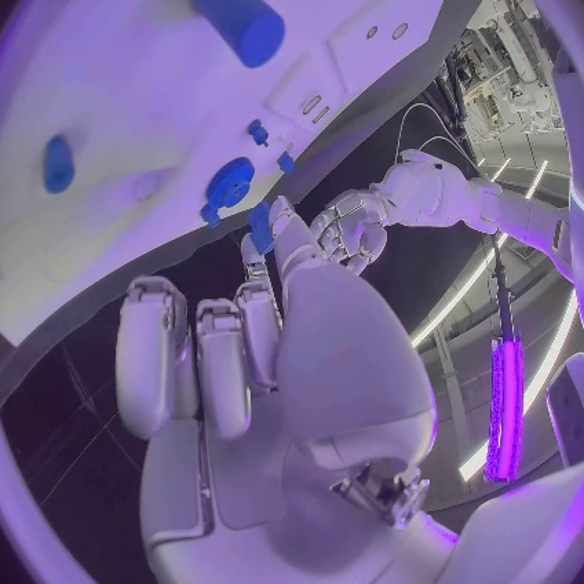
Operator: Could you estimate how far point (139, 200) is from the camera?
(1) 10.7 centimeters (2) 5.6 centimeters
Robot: (1)
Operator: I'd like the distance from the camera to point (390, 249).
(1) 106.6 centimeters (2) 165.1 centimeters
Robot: (1)
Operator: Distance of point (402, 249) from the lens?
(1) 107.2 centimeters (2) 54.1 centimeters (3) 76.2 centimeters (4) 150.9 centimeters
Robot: (1)
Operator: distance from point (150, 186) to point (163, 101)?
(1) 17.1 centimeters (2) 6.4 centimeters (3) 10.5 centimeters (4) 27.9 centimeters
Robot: (2)
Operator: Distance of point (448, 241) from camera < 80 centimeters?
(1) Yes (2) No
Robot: (2)
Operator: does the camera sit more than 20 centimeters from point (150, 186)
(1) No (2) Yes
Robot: (1)
